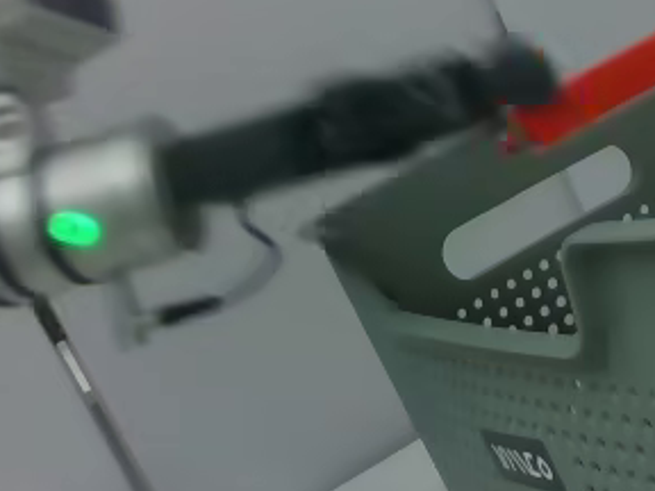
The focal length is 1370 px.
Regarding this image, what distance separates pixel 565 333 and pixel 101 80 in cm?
34.7

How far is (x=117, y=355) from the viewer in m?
0.877

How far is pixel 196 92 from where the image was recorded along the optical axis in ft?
2.877

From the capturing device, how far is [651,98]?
68.7cm

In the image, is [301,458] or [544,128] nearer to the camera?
[544,128]

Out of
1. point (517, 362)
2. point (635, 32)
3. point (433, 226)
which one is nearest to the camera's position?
point (517, 362)

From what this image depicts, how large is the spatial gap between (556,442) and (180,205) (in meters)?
0.187

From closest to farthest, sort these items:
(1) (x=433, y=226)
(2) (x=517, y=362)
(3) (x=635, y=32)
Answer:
1. (2) (x=517, y=362)
2. (1) (x=433, y=226)
3. (3) (x=635, y=32)

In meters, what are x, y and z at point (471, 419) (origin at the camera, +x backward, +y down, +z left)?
(-0.515, 0.066, -0.054)

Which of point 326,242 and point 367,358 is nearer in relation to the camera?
point 326,242

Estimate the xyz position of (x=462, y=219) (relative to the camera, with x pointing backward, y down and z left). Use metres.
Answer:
(-0.665, -0.013, -0.066)

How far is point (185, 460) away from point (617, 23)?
38.6 centimetres

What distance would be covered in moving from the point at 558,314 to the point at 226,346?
0.282 metres

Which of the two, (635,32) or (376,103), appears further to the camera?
(635,32)

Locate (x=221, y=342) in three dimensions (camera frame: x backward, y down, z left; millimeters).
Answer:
(-893, 63, 68)

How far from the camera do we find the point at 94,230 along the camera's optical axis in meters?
0.554

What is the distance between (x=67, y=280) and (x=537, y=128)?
0.247 metres

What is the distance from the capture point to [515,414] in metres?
0.470

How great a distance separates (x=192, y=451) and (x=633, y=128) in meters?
0.370

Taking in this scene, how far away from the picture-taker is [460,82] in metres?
0.534

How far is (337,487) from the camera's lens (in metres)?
0.916

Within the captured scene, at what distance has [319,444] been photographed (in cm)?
91.4

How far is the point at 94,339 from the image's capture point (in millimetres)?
872
